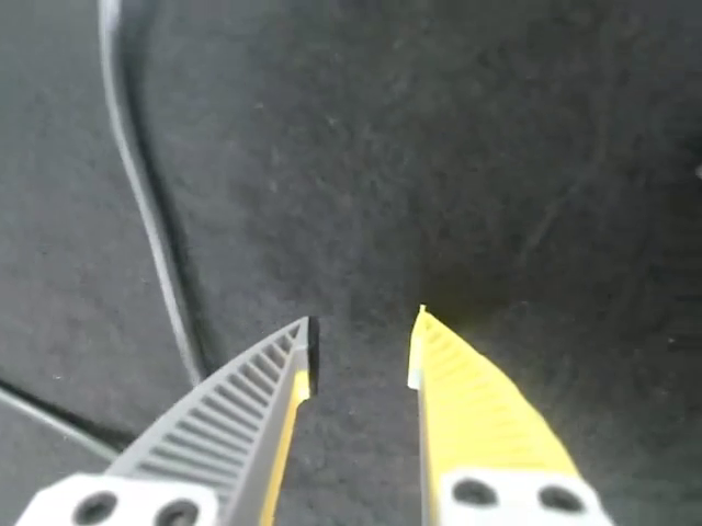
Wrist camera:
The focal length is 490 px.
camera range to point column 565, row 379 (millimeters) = 152
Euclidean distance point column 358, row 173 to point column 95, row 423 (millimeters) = 156
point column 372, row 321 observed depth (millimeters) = 167
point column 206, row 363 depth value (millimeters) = 190
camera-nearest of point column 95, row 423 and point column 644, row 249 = point column 644, row 249
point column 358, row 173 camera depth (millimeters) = 159
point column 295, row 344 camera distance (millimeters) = 121
